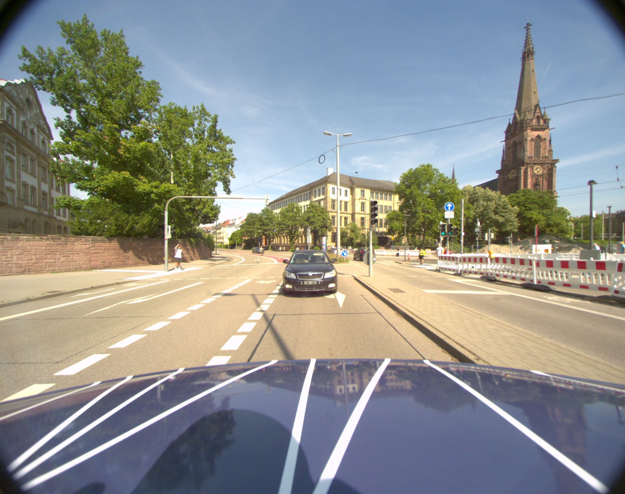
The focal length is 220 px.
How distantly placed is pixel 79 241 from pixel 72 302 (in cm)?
1003

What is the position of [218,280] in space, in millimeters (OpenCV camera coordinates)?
(-5082, 1645, 11726)

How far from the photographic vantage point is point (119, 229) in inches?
629

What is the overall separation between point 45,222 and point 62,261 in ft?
105

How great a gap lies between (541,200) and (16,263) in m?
97.0

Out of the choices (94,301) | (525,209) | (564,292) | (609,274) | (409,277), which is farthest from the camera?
(525,209)

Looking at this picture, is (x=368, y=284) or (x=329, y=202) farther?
(x=329, y=202)

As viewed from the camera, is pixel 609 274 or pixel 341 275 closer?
pixel 609 274

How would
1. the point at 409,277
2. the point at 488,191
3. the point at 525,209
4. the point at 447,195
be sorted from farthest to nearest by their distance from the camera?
the point at 525,209 → the point at 488,191 → the point at 447,195 → the point at 409,277

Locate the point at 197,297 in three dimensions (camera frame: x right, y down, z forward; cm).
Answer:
(-404, 167, 762)

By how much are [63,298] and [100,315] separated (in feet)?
13.2

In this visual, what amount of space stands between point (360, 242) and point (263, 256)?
87.9 feet

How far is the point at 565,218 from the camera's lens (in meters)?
64.2

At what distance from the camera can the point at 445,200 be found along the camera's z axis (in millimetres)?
46240

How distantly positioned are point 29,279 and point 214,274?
8820mm

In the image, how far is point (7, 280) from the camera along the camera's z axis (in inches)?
440

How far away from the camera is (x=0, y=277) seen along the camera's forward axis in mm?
11541

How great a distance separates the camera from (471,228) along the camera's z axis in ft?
174

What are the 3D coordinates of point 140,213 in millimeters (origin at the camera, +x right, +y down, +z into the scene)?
(-13794, -2876, 17467)

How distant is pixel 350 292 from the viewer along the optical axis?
787 centimetres

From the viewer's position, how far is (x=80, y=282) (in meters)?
10.8

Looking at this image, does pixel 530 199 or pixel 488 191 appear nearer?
pixel 488 191

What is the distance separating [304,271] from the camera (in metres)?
6.81
